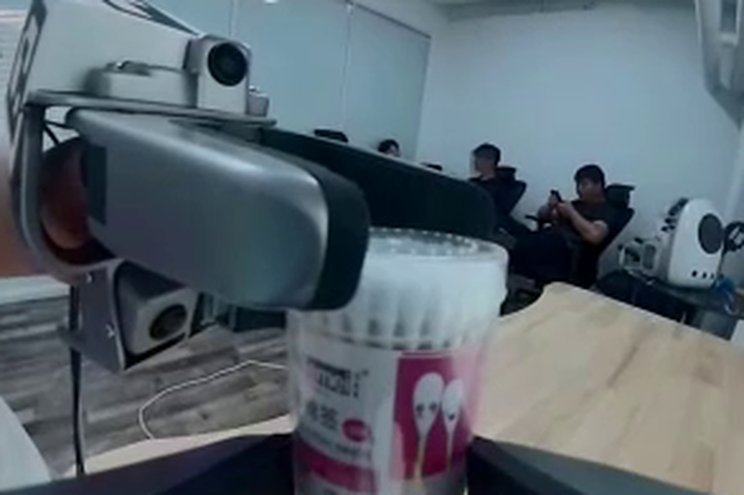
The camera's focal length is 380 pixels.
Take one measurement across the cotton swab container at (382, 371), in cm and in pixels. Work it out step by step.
True size ≈ 4.5 cm
Edges: (289, 366), (478, 405)
Apparent size = √((478 − 289)² + (405 − 366)²) = 193 px
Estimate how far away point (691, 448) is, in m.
0.487
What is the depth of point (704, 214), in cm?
143.6
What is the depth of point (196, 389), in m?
1.582
